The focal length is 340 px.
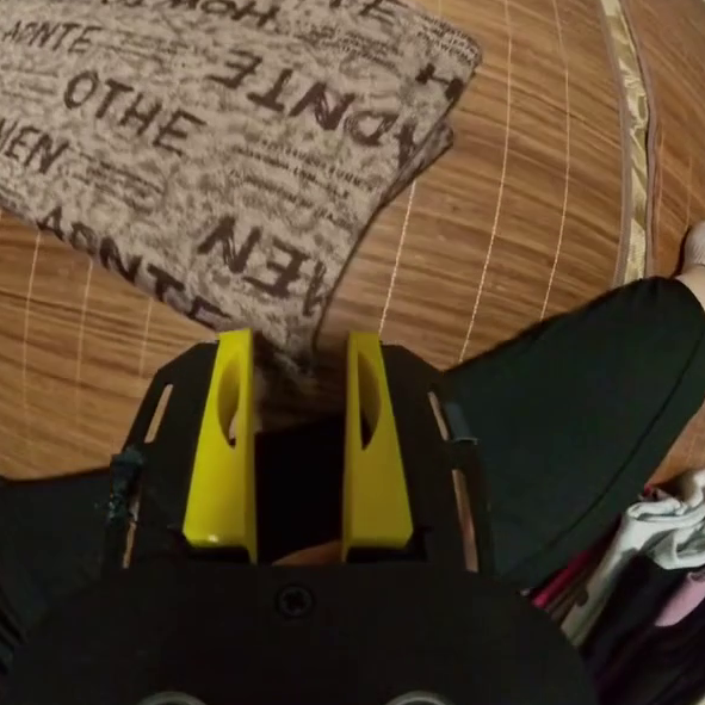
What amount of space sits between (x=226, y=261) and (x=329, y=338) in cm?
9.3

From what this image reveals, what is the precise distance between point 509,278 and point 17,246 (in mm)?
440

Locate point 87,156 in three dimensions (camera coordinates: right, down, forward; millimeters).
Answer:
(-196, -152, 175)

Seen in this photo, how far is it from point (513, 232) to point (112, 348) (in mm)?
343

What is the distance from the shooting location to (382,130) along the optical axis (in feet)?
0.638

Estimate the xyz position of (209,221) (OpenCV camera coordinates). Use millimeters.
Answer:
(-95, -90, 202)

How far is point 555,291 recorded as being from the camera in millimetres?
263

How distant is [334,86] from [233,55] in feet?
0.281

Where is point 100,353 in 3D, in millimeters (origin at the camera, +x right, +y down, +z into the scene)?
(-207, 1, 225)

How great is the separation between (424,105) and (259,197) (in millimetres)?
131

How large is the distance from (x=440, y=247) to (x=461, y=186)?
5.4 cm

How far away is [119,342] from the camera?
0.740 ft

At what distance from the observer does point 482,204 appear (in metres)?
0.245

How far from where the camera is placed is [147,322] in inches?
8.90

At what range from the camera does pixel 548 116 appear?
0.776ft

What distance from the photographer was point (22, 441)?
226 mm

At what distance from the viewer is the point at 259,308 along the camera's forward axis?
20.8cm

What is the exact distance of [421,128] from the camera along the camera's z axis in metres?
0.193
